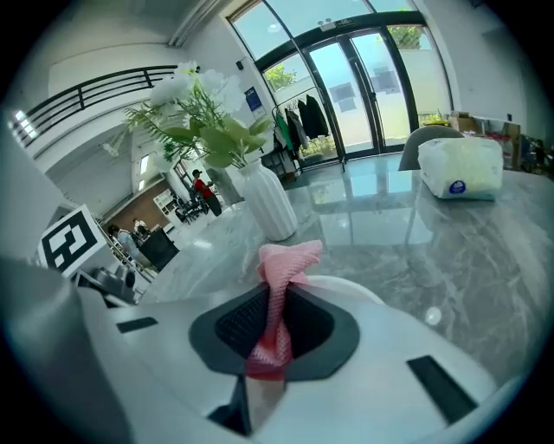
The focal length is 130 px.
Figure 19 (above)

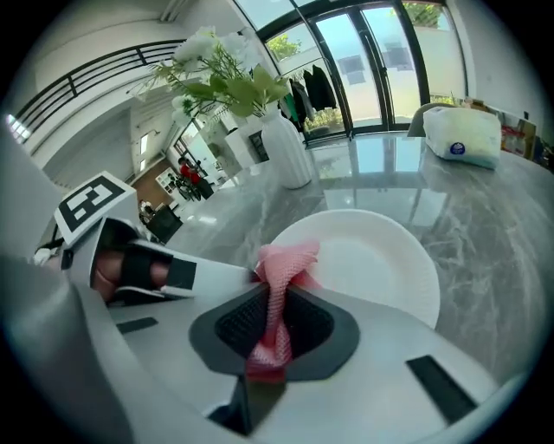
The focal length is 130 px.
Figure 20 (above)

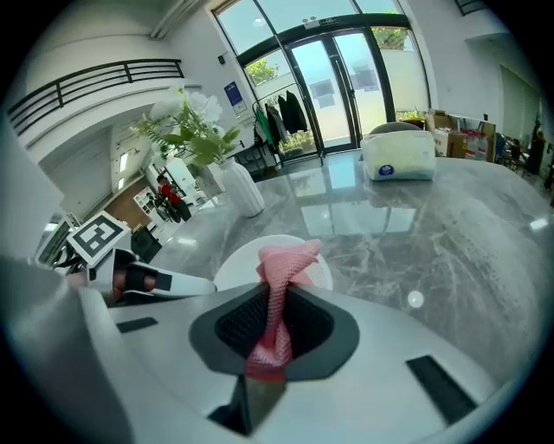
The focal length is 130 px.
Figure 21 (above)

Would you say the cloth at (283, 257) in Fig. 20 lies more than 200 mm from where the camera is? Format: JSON {"estimate": false}
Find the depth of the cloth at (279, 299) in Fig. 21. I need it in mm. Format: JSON {"estimate_mm": 95}
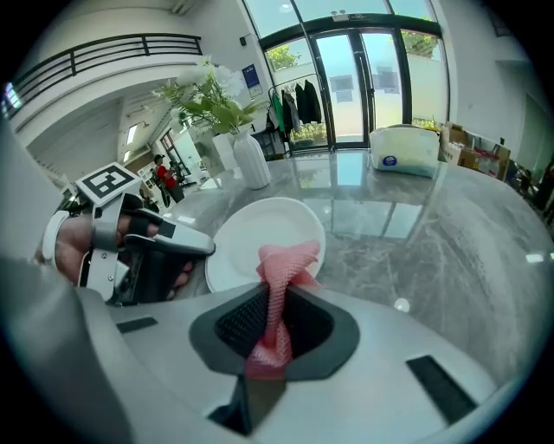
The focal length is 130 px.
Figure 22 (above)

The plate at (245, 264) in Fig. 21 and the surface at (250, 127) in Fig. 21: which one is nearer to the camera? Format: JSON {"estimate": "plate at (245, 264) in Fig. 21"}
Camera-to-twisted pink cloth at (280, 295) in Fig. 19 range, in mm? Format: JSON {"estimate_mm": 95}
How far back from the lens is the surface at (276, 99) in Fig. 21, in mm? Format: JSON {"estimate_mm": 1976}
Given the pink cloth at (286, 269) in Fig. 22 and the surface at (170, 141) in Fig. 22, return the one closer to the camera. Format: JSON {"estimate": "pink cloth at (286, 269) in Fig. 22"}
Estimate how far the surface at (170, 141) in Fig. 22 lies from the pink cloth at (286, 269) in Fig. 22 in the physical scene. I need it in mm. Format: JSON {"estimate_mm": 5701}
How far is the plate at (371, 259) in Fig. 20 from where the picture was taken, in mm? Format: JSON {"estimate_mm": 92}
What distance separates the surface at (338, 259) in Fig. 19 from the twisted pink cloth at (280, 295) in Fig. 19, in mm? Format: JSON {"estimate_mm": 84}
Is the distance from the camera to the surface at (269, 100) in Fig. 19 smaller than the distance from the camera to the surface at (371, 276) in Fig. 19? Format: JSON {"estimate": false}
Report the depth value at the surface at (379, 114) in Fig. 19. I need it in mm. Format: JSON {"estimate_mm": 1642}
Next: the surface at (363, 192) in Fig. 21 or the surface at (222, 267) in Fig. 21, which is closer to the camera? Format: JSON {"estimate": "surface at (222, 267) in Fig. 21"}
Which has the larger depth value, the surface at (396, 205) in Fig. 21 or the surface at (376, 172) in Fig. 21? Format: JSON {"estimate": "surface at (376, 172) in Fig. 21"}
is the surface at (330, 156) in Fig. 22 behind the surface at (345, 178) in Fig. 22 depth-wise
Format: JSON {"estimate": true}
